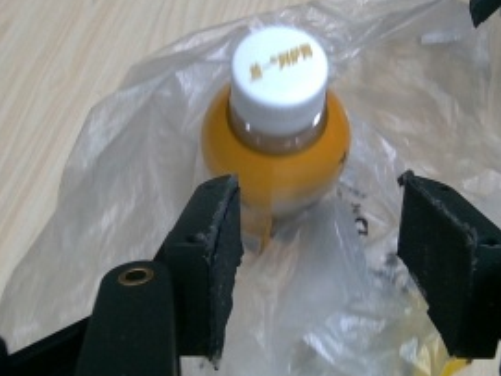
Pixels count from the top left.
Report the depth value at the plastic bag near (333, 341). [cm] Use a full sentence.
The range from the camera to the plastic bag near (333, 341) is 17.8 cm.
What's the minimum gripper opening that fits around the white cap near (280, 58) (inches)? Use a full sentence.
The white cap near (280, 58) is roughly 1.1 in across.
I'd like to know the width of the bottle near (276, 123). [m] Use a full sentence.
The true width of the bottle near (276, 123) is 0.055 m.
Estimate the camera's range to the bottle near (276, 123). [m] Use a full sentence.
The range from the camera to the bottle near (276, 123) is 0.123 m.
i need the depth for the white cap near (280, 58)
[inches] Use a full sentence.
The range from the camera to the white cap near (280, 58) is 4.7 in.
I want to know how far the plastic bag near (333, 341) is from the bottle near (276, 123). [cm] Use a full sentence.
The plastic bag near (333, 341) and the bottle near (276, 123) sit about 10.7 cm from each other.
